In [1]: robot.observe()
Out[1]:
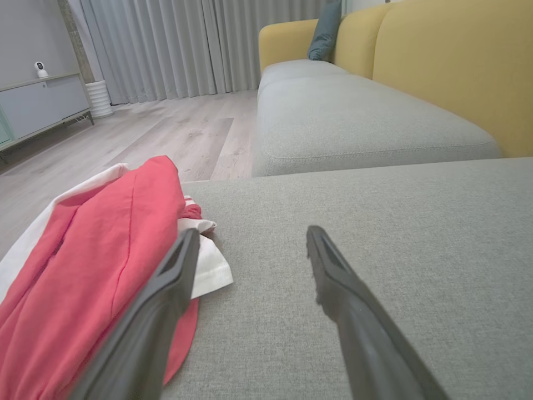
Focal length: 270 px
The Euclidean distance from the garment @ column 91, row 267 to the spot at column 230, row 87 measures 3731 mm.
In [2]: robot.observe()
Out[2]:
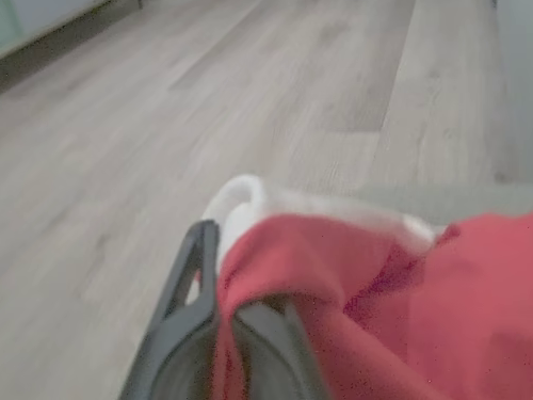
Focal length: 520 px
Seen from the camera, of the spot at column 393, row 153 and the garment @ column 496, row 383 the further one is the spot at column 393, row 153.
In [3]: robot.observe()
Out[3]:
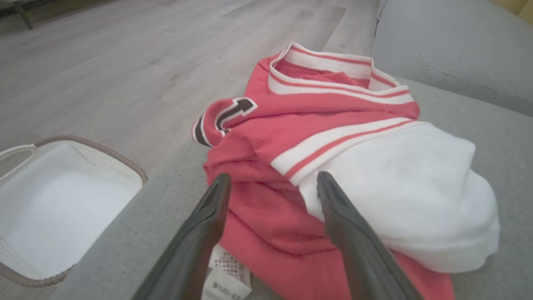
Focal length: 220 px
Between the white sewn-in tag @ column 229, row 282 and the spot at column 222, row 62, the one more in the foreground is the white sewn-in tag @ column 229, row 282.
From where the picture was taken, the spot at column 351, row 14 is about 1807 mm away.
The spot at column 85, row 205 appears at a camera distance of 429 mm.
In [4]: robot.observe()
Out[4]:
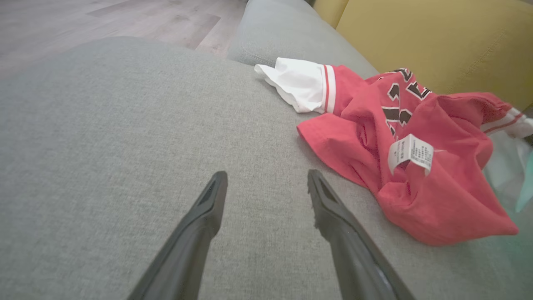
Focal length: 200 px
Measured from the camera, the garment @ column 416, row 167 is 163 mm away.
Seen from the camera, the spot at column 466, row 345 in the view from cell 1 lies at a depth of 181 mm.
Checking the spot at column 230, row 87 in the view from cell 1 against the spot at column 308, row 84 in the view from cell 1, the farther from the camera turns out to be the spot at column 230, row 87 in the view from cell 1.
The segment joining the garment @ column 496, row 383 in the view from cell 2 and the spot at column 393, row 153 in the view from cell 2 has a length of 1036 mm.
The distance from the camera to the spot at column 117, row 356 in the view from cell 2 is 788 mm.
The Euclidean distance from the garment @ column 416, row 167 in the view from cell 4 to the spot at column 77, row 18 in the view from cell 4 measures 1795 mm.
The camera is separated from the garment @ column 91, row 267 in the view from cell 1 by 186 mm.
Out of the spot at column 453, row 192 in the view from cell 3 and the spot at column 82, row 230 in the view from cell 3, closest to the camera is the spot at column 453, row 192 in the view from cell 3.
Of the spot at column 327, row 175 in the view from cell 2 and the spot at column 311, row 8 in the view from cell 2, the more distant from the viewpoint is the spot at column 311, row 8 in the view from cell 2.
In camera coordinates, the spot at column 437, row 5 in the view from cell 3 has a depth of 720 mm.
